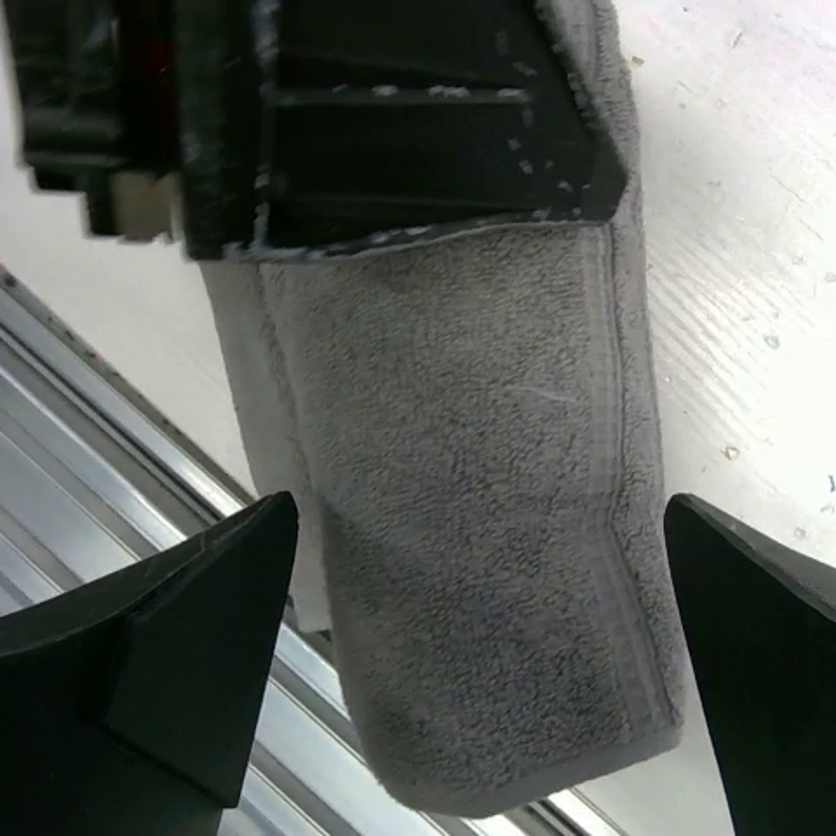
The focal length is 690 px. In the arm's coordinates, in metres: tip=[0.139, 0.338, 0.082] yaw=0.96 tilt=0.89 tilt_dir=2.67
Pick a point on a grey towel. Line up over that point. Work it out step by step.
Grey towel: at (462, 382)
Where the gripper would land: (479, 511)
Error right in the picture ~ -0.002 m
Error up in the picture ~ 0.028 m
Picture right, in the arm's axes = (cos(yaw), sin(yaw)) = (cos(0.96), sin(0.96)) = (0.574, 0.819)
Picture up, in the arm's axes = (-sin(yaw), cos(yaw)) = (-0.819, 0.574)
Move = error right * picture right + error up * picture up = -0.002 * (0.574, 0.819) + 0.028 * (-0.819, 0.574) = (-0.024, 0.014) m
Goal = tip + move = (0.139, 0.338) + (-0.024, 0.014) = (0.115, 0.352) m
Length of the move = sqrt((-0.024)**2 + 0.014**2) = 0.028 m
Lined up before moving (within 0.02 m)? 0.028 >= 0.02, so no
